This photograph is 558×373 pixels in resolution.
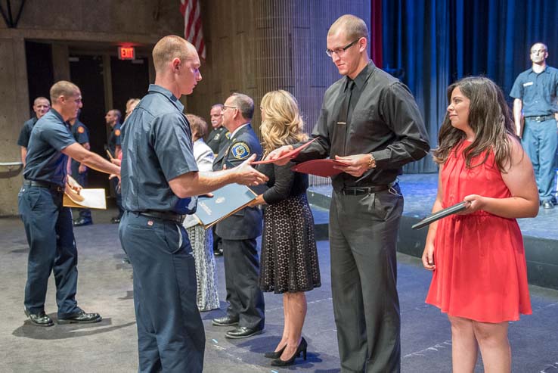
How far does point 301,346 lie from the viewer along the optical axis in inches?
129

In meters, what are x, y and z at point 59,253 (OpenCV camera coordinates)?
(-1.57, 0.47, 4.16)

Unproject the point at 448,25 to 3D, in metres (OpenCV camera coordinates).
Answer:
(2.90, -2.75, 9.95)

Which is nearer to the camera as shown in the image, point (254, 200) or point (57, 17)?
point (254, 200)

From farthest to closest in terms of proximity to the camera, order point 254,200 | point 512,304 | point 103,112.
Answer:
point 103,112 > point 254,200 > point 512,304

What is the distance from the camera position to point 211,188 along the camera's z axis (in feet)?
7.66

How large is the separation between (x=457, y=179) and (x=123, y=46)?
8.58 metres

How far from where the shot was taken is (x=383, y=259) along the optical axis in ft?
8.42

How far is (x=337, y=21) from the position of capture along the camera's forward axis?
2.63m

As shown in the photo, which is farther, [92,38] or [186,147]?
[92,38]

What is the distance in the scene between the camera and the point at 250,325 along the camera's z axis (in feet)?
12.3

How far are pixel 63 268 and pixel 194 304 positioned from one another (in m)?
2.08

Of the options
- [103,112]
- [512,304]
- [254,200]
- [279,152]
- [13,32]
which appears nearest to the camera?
[512,304]

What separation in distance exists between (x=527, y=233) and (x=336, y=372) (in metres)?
2.33

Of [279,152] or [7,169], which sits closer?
[279,152]

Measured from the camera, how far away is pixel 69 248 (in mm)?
4176

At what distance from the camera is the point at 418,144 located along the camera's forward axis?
2.50 metres

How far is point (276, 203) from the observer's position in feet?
10.8

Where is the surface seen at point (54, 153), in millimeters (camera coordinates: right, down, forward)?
(-1522, -226, 3955)

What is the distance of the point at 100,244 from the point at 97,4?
15.0 feet

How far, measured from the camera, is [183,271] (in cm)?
239

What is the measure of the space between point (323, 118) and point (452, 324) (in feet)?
3.68

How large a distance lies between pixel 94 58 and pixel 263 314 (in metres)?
8.00
